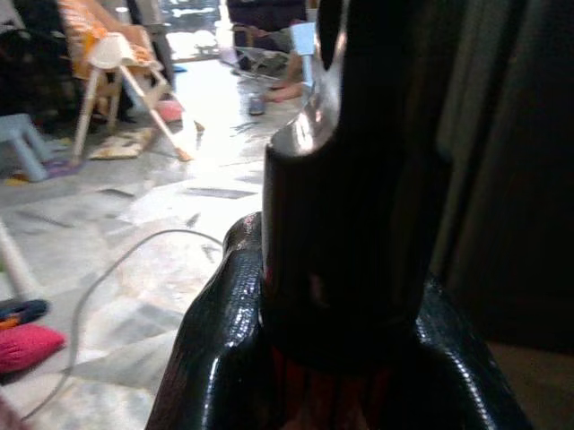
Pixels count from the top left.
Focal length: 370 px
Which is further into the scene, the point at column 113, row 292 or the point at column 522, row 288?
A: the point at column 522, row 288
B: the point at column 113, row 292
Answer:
B: the point at column 113, row 292
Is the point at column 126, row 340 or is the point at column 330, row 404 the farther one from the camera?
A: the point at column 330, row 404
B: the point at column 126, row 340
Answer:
B: the point at column 126, row 340
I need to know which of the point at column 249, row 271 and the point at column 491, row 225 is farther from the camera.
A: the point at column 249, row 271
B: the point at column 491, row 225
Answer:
B: the point at column 491, row 225
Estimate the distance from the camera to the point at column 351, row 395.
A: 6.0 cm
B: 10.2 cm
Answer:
A: 6.0 cm
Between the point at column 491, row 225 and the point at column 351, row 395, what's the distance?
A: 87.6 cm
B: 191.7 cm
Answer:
A: 87.6 cm
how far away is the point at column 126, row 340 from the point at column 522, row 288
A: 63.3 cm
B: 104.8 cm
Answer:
B: 104.8 cm
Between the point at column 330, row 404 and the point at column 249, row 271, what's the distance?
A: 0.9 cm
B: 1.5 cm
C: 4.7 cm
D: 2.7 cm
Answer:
D: 2.7 cm
